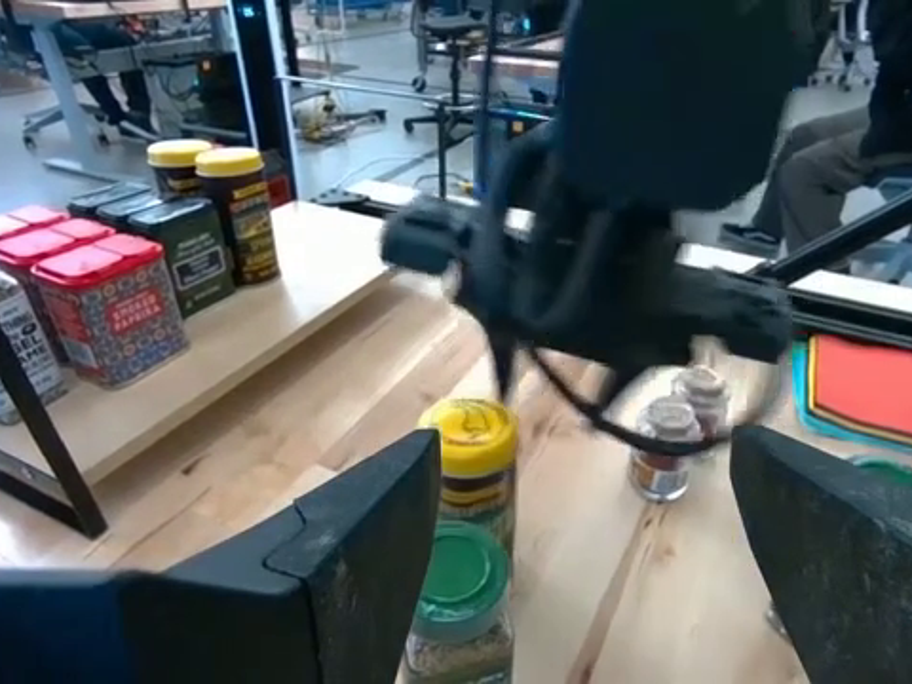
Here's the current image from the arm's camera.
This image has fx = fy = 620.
(1) Does the yellow-lidded jar at <474, 424> lie left or right of the jaws?
Solution: Left.
(2) how far forward must the claw go to be level with the yellow-lidded jar at <474, 424>
(Unit: m) Round it.
Solution: Approx. 0.17 m.
